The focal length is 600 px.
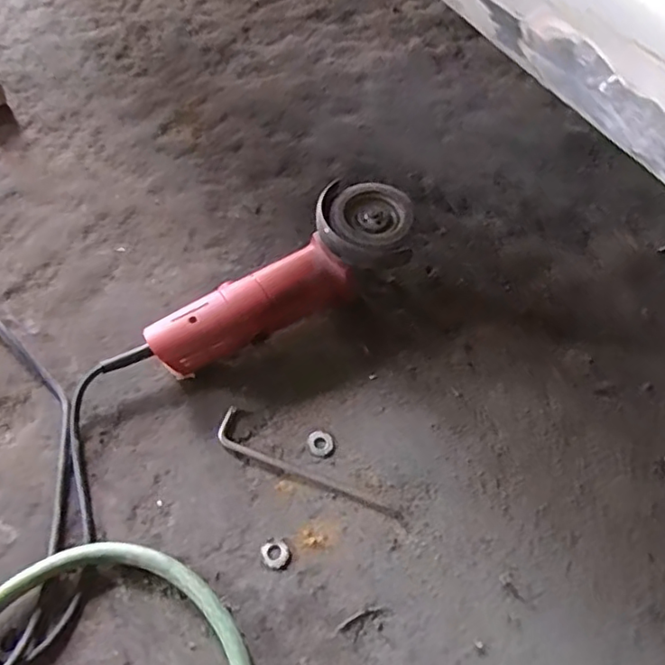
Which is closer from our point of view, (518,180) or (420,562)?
(420,562)

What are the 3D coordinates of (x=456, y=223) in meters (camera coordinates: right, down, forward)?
(0.146, -0.128, 0.714)

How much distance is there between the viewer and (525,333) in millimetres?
642

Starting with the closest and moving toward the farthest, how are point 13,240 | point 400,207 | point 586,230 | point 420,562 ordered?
point 420,562, point 400,207, point 13,240, point 586,230

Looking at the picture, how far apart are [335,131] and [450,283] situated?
249 mm

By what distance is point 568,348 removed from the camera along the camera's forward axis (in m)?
0.64

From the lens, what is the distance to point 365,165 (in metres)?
0.72

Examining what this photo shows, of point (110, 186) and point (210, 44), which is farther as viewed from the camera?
point (210, 44)

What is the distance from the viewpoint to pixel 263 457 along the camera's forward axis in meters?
0.55

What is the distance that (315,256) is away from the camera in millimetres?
581

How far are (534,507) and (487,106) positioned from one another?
20.39 inches

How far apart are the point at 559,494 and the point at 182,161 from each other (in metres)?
0.54

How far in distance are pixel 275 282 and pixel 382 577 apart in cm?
27.9

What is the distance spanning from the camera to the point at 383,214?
580 mm

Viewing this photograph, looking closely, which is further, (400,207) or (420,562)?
(400,207)

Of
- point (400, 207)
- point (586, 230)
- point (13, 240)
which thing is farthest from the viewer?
point (586, 230)

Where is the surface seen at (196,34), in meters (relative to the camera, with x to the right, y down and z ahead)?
(-0.182, -0.397, 0.798)

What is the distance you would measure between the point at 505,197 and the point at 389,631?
50.4 cm

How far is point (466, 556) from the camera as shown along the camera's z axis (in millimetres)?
525

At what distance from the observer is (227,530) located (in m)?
0.51

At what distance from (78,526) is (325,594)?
0.22 metres

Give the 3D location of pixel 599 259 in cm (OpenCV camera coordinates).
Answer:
(31.1, -8.5, 70.9)

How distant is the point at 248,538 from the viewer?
0.51 metres
